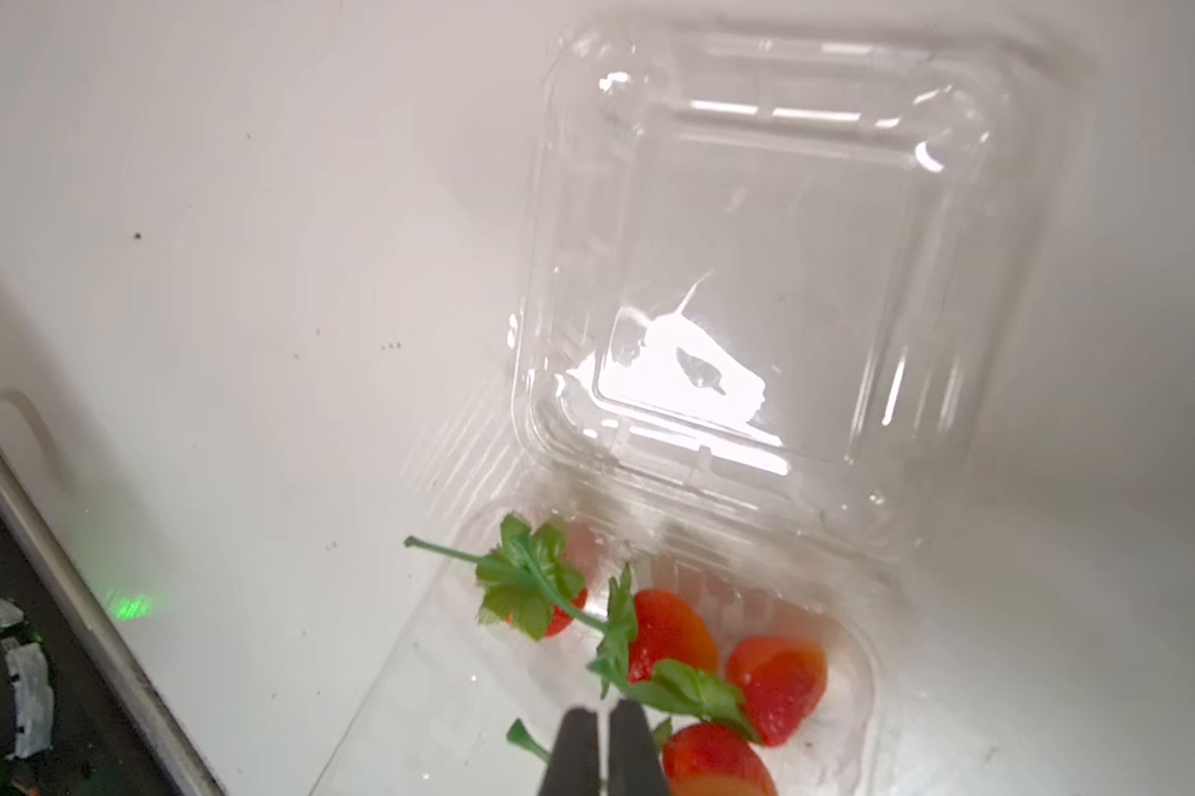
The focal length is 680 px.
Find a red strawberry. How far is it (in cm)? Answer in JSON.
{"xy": [774, 666], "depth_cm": 14.9}
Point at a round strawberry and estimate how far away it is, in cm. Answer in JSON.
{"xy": [707, 751], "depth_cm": 13.7}
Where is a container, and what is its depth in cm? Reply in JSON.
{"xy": [788, 189], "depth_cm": 16.2}
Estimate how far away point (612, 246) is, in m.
0.178
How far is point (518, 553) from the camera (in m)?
0.165
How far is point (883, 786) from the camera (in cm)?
15.0
